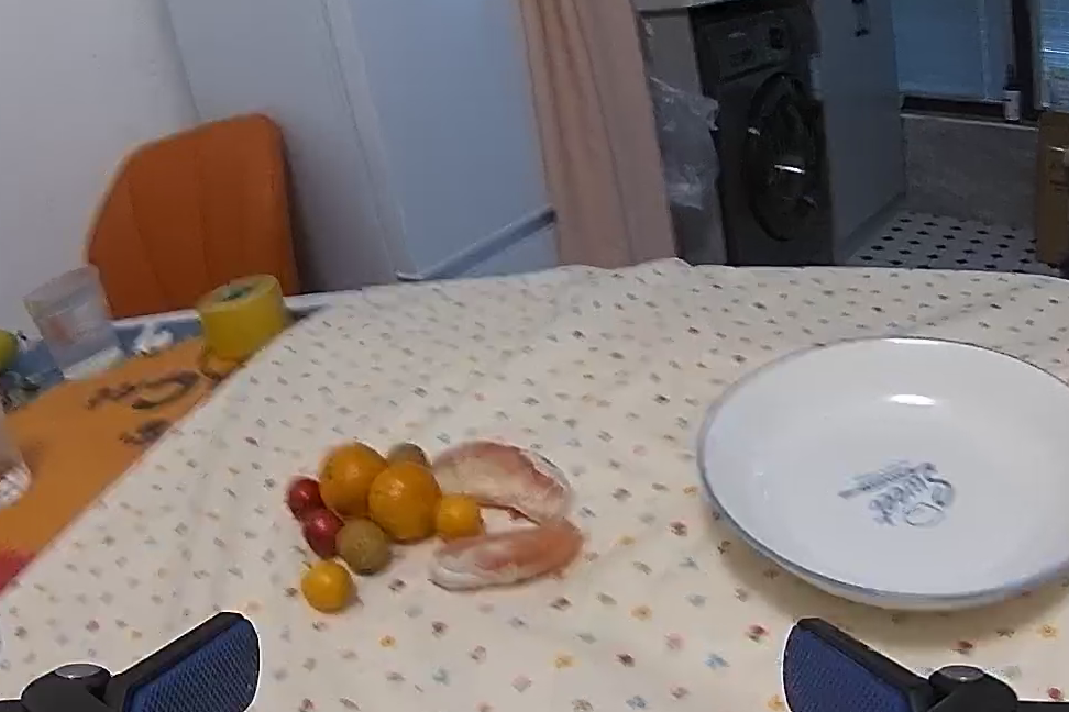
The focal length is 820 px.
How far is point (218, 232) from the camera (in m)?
1.264
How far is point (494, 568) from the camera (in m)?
0.376
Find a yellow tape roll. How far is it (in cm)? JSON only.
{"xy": [246, 312], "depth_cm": 69.4}
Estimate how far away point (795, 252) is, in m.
2.047
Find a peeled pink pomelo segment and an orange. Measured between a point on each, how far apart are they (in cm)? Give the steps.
Peeled pink pomelo segment: pixel (503, 476), depth ≈ 43.5 cm
Orange: pixel (405, 496), depth ≈ 41.7 cm
Offset in the image plane ≈ 5.1 cm
Depth offset = 43.5 - 41.7 = 1.8 cm
Distance = √(offset in the image plane² + depth offset²) = √(5.1² + 1.8²) = 5.4 cm
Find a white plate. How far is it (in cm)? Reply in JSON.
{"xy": [893, 470], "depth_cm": 38.4}
